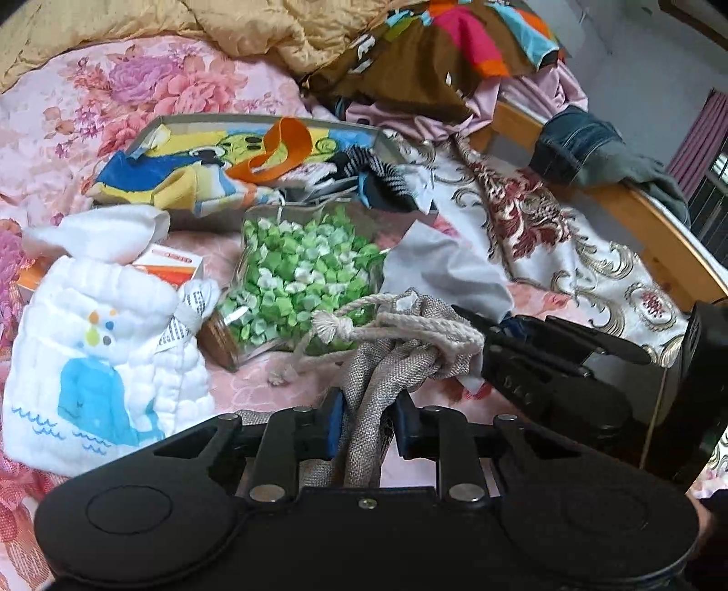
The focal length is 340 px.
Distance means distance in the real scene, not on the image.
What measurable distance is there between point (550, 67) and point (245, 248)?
2.303ft

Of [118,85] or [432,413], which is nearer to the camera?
[432,413]

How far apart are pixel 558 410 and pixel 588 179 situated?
1.353 feet

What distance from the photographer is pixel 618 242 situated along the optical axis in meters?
0.405

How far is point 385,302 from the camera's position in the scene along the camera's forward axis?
0.164m

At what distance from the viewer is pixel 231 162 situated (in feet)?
1.248

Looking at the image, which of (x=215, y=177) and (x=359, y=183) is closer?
(x=215, y=177)

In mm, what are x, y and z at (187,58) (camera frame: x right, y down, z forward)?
(-323, -457, 414)

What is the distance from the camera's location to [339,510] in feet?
0.185

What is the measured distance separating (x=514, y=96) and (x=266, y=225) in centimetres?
54.8

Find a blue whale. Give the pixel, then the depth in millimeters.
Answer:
[100,364], 132 millimeters

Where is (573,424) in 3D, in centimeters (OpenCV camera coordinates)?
(9.1, 4.9, 12.4)

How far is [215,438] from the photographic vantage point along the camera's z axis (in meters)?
0.081

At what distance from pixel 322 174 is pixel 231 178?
86 mm

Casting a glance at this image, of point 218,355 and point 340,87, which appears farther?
point 340,87

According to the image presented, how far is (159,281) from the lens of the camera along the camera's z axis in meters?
0.155

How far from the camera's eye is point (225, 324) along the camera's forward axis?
196mm

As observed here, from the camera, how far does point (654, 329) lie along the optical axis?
296 mm

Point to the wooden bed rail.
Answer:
(660, 227)
